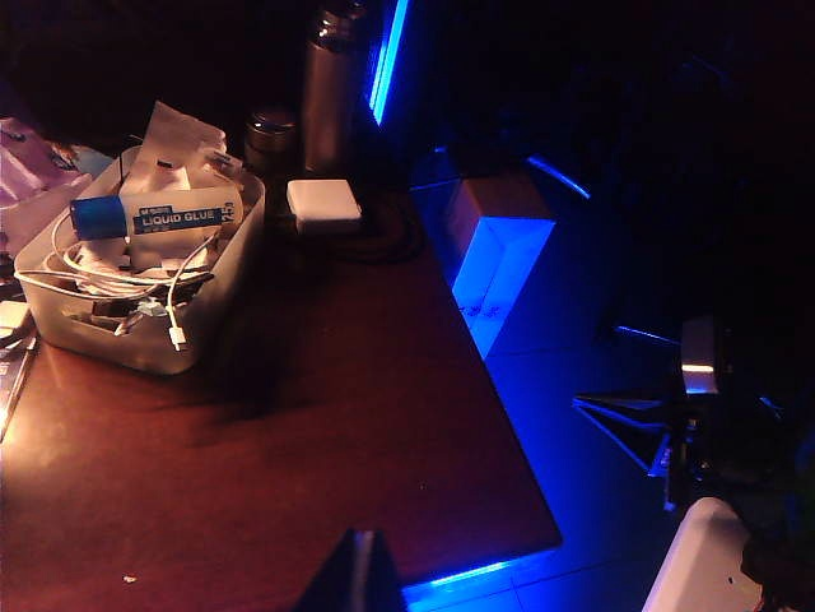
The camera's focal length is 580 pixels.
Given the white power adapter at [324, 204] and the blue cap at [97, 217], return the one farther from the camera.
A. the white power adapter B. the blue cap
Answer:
A
